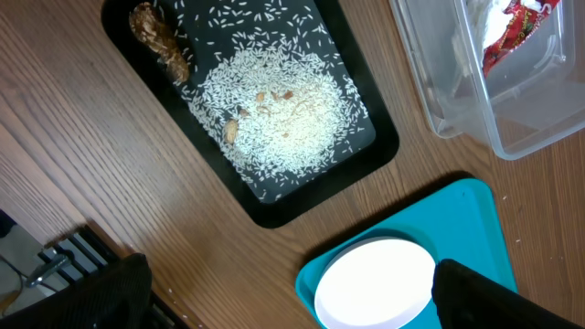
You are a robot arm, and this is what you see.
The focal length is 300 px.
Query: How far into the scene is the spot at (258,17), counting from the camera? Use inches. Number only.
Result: 11.3
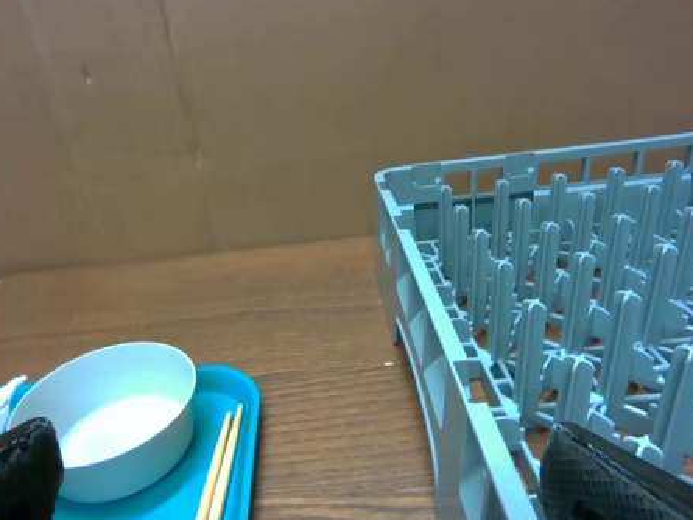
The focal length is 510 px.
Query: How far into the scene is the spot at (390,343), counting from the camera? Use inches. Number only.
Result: 16.9
